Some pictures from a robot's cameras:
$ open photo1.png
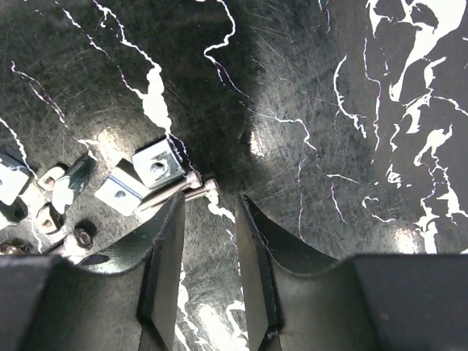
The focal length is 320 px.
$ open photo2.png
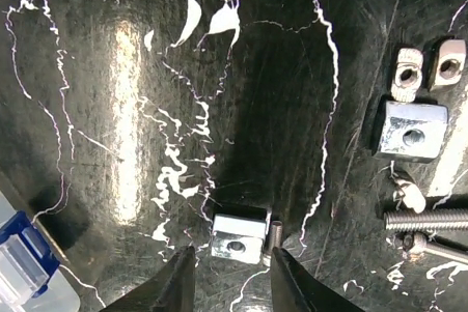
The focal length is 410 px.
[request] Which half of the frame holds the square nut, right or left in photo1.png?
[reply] left
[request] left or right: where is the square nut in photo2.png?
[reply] right
